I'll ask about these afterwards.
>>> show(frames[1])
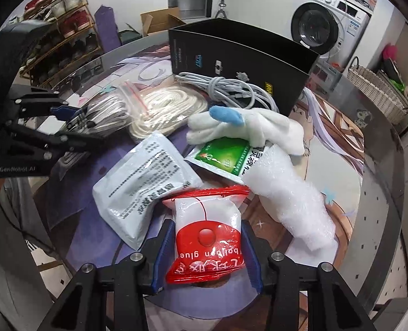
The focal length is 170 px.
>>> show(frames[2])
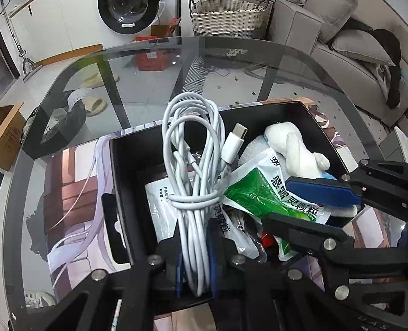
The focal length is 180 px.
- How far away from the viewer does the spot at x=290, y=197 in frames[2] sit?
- 12.3 centimetres
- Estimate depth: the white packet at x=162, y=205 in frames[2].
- 13.4 centimetres
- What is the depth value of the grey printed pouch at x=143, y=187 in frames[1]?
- 13.5 centimetres
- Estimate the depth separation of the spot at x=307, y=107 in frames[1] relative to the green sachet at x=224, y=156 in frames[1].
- 5.1 centimetres
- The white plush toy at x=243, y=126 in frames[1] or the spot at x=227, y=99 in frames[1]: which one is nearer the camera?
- the white plush toy at x=243, y=126 in frames[1]
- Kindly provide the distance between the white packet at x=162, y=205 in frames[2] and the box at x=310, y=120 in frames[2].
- 15.0 centimetres
